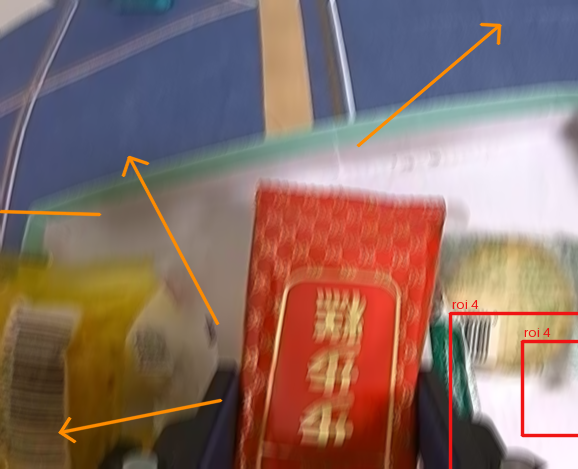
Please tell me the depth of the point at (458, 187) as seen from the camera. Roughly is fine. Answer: 20 cm.
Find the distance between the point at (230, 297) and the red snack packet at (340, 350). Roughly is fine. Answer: 10 cm.
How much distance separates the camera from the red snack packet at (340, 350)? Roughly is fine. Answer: 12 cm.
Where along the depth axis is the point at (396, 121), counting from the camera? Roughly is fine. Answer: 19 cm.
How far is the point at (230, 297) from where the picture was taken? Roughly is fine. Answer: 20 cm.
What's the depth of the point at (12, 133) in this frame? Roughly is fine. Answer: 32 cm.
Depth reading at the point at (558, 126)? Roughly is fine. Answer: 19 cm.
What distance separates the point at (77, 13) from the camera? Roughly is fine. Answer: 37 cm.
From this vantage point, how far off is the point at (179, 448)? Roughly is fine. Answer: 8 cm.
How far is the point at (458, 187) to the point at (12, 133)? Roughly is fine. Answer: 32 cm.
